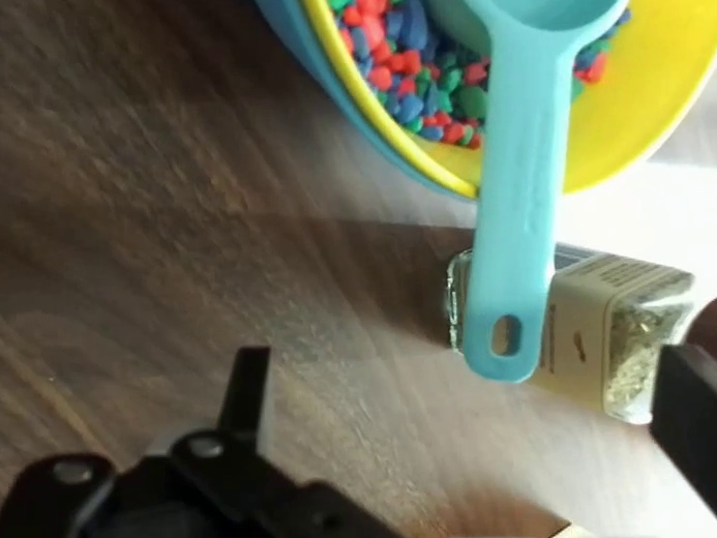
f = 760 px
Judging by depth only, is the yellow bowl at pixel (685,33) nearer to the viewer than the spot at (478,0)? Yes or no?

No.

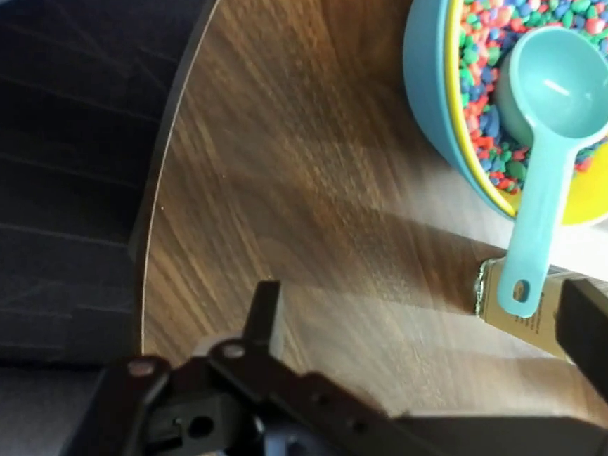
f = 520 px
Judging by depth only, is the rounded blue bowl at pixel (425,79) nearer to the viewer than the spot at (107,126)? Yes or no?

Yes.

